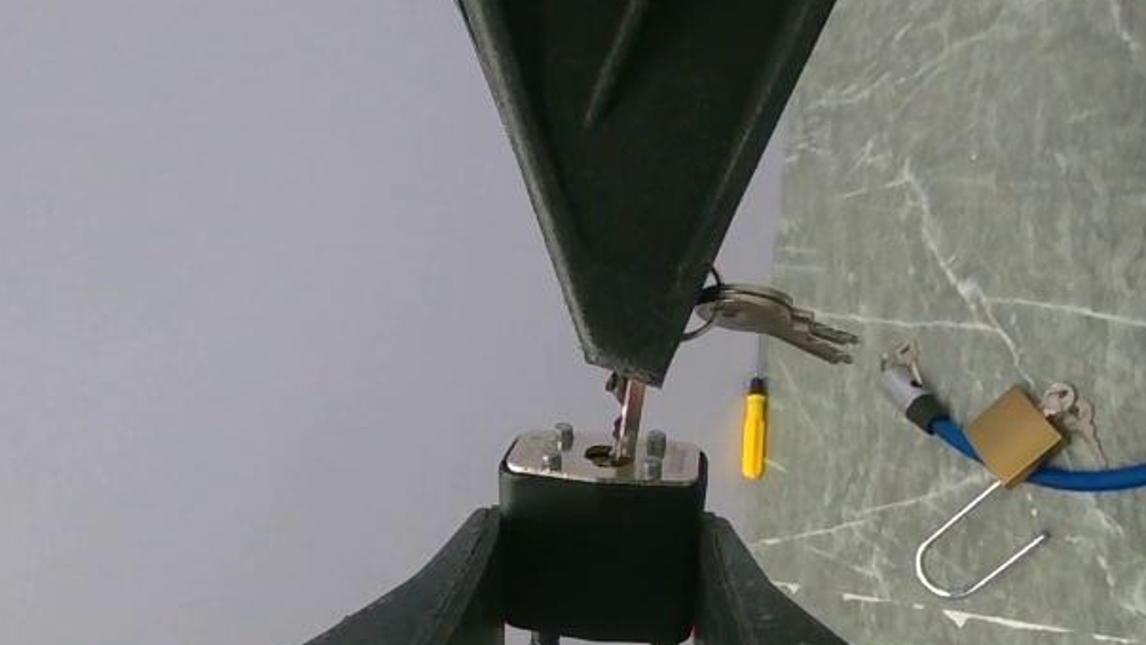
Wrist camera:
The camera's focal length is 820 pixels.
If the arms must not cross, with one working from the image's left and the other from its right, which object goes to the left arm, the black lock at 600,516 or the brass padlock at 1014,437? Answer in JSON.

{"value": "the black lock"}

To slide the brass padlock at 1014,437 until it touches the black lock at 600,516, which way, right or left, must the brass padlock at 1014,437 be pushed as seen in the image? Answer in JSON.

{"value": "left"}

